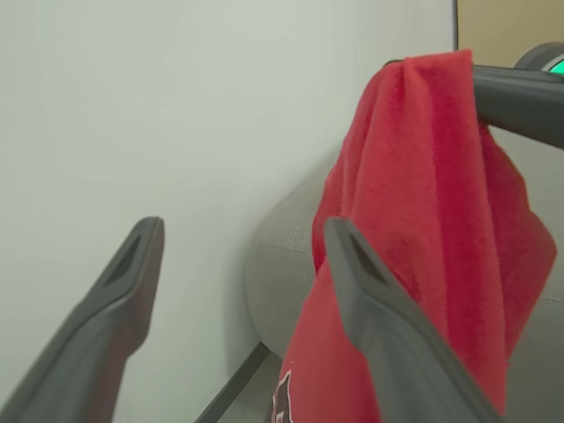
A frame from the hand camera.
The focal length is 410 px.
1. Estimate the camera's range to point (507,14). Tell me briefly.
Seen from the camera, point (507,14) lies at a depth of 1.602 metres.
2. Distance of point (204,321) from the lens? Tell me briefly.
Point (204,321) is at a depth of 0.700 metres.
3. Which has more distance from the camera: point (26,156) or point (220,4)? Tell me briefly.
Of point (220,4) and point (26,156), the one sitting further away is point (220,4).
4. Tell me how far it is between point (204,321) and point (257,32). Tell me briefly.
From point (204,321) to point (257,32) it is 0.506 metres.
